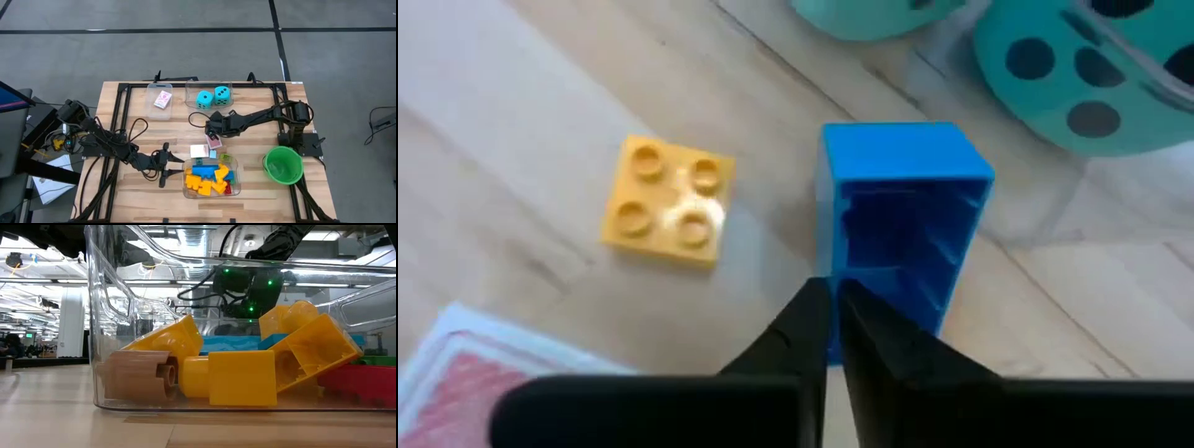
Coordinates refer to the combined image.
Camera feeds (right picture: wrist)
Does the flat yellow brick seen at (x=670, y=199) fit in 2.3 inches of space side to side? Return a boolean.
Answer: true
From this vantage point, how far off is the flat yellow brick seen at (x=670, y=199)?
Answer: ~4.4 inches
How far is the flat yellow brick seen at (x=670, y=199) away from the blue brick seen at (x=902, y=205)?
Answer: ~2.7 inches
